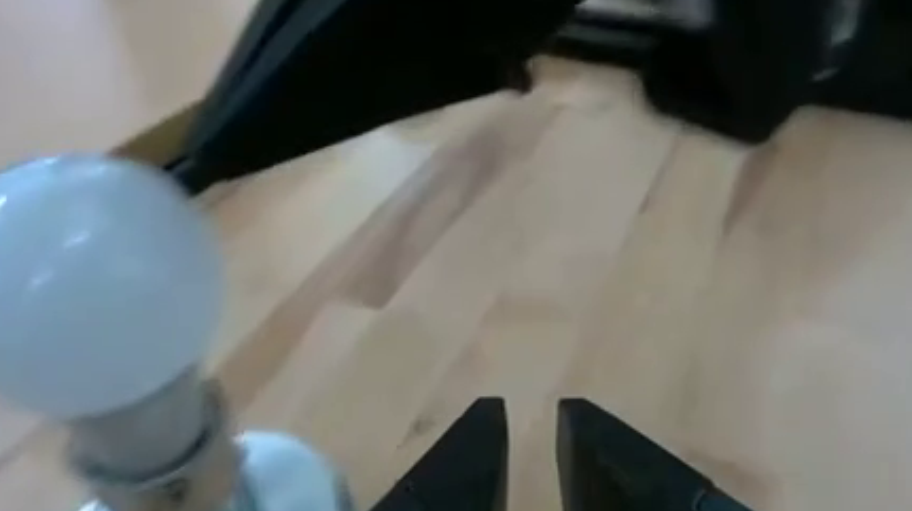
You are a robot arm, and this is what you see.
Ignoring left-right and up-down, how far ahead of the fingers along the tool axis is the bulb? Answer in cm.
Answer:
Approximately 1.7 centimetres.
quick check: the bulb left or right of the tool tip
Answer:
Left.
